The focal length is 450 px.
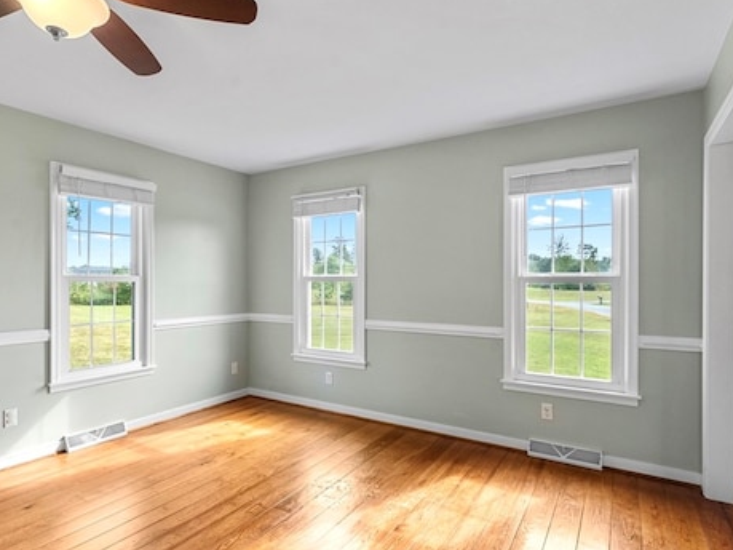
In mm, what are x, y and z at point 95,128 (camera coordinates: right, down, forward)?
(-2183, -1170, 3424)

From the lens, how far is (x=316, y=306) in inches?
182

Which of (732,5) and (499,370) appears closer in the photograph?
(732,5)

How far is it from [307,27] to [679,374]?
3.06 m

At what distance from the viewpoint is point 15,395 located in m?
2.93

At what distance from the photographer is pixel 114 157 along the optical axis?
11.8ft

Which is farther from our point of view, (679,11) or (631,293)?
(631,293)

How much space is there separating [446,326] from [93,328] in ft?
9.60

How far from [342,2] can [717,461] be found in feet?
10.5

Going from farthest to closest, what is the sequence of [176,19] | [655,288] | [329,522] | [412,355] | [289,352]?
1. [289,352]
2. [412,355]
3. [655,288]
4. [329,522]
5. [176,19]

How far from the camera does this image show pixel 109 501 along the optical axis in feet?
8.18

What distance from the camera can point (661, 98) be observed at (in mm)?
3106

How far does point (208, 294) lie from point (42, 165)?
1.86 metres

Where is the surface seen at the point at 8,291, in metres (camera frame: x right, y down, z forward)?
(-2.50, 0.12, 2.92)

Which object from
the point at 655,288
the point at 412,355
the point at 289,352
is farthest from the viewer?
the point at 289,352

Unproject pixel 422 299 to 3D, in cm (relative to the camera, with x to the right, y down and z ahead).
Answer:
(47, 22, 394)

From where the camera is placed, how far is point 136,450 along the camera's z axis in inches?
129

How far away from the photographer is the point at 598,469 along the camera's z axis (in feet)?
10.4

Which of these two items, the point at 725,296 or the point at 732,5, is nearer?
the point at 732,5

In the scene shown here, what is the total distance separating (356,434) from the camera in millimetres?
3788

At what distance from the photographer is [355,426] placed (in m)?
3.99

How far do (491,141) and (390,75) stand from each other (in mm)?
1281

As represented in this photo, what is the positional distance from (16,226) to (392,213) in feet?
9.59
